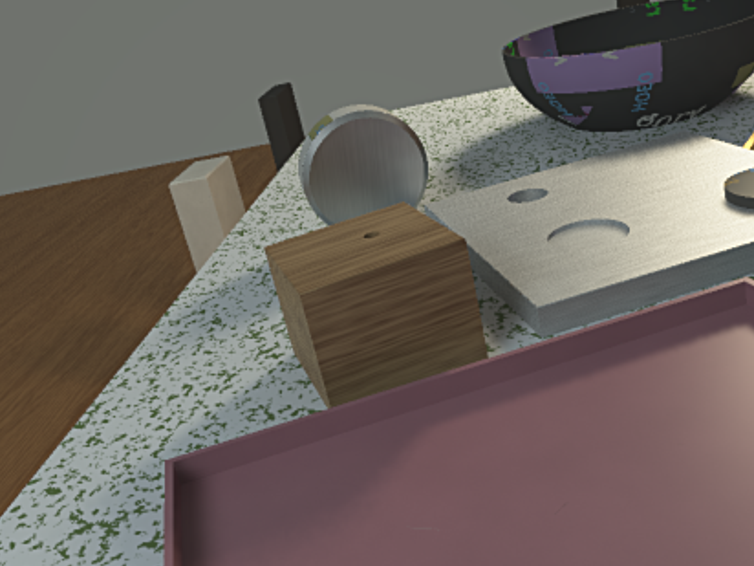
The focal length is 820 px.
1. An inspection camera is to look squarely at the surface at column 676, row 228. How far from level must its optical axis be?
~90°.
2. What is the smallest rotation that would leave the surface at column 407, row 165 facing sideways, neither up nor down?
~0°.
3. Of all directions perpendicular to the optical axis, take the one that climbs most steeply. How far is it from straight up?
~23°.
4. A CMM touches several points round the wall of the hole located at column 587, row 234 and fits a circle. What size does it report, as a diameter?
~0.04 m.
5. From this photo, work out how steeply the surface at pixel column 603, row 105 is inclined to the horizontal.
~55°.
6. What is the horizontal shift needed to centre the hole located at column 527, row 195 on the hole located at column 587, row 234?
~0.08 m.
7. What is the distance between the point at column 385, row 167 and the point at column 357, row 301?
~0.21 m.
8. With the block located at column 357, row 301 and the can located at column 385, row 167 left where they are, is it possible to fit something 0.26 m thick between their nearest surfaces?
No.
